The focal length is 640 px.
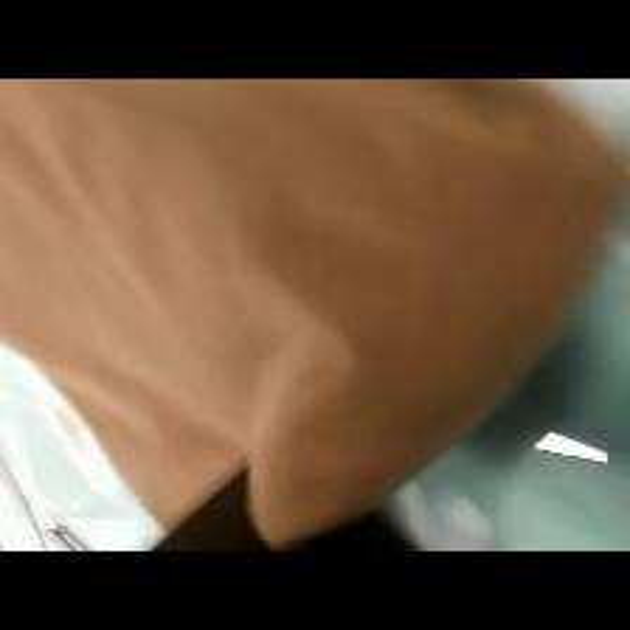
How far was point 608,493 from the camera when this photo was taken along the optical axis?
0.12 meters

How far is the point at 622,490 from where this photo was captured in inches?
4.79

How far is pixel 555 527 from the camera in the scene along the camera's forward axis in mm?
140

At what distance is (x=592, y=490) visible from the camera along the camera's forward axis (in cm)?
12.7

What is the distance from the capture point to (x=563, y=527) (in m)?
0.14
